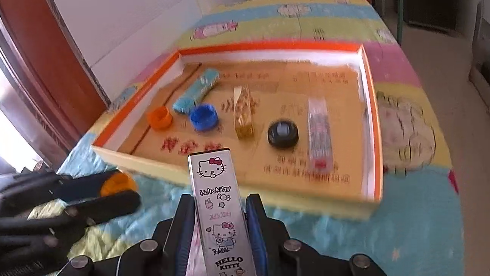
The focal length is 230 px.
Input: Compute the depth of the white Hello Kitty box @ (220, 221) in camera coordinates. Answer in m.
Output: The white Hello Kitty box @ (220, 221) sits about 0.109 metres away.
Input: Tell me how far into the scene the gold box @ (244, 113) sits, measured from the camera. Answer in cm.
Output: Estimated at 24.0 centimetres.
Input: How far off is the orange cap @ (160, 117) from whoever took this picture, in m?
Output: Its depth is about 0.292 metres.
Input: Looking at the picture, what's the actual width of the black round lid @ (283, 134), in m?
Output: It's about 0.029 metres across.
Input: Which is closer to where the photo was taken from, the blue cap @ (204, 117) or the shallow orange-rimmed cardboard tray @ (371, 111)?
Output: The shallow orange-rimmed cardboard tray is closer.
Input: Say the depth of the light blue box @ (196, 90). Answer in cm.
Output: The depth is 29.2 centimetres.
